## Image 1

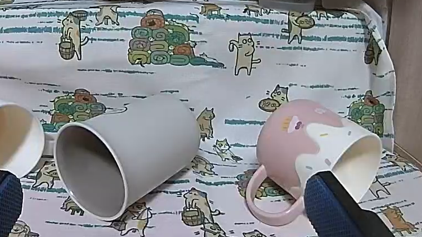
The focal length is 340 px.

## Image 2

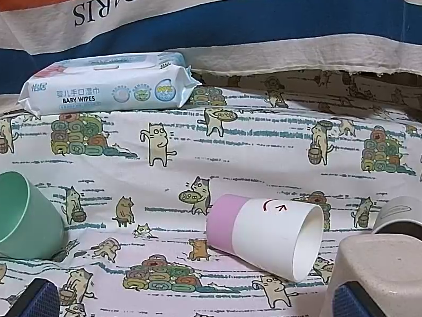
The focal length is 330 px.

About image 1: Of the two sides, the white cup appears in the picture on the left.
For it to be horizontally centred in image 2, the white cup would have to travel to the left.
